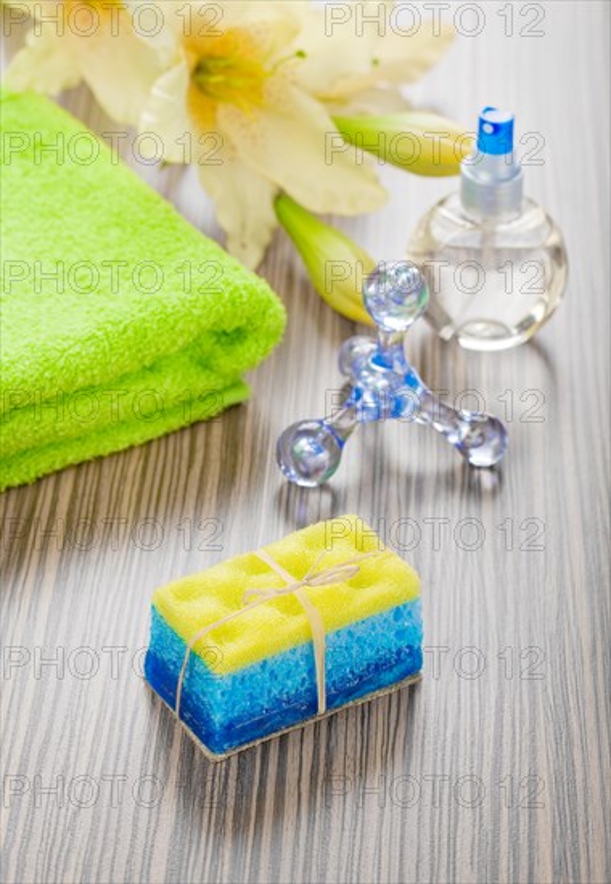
Check whether the width of the perfume bottle cap at (492, 169) is under 0.07 m. (Y/N)
Answer: Y.
Estimate the camera's range to the glass perfume bottle. [metres] A rough figure will do.
Answer: 1.3 m.
Can you measure the perfume bottle cap at (492, 169) to the yellow and blue sponge at (277, 635) (metres)? A rough figure will do.
Answer: 0.3 m.
Would you say the yellow and blue sponge at (277, 635) is wider than 0.049 m? (Y/N)
Answer: Y.
ok so the yellow and blue sponge at (277, 635) or the perfume bottle cap at (492, 169), which is the big one
Answer: The yellow and blue sponge.
